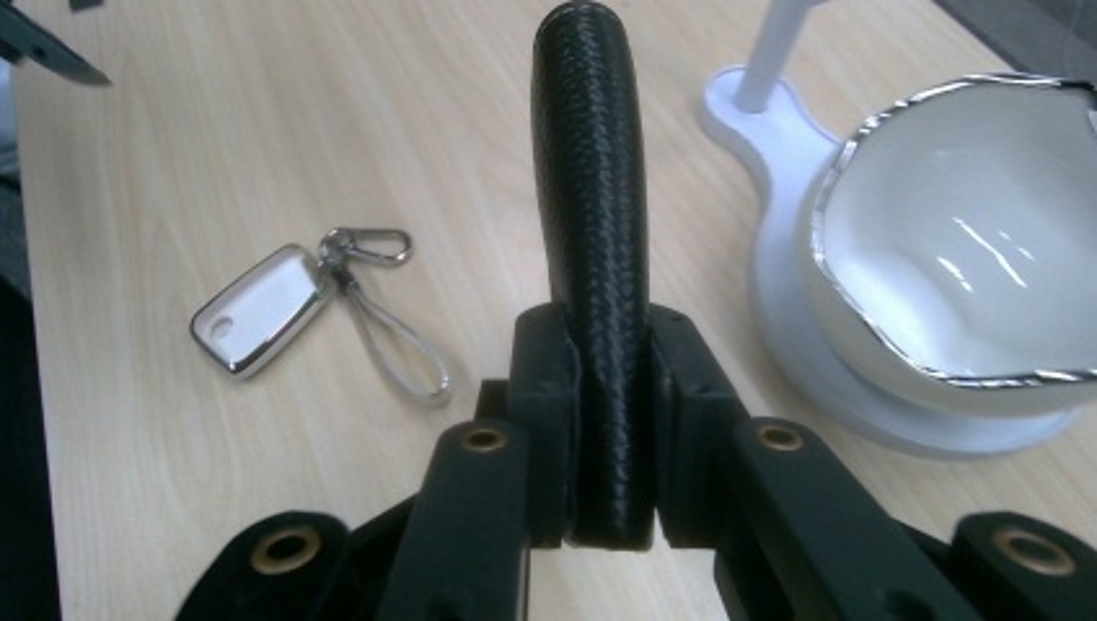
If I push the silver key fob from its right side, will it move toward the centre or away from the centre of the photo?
away from the centre

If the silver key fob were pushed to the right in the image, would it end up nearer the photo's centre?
yes

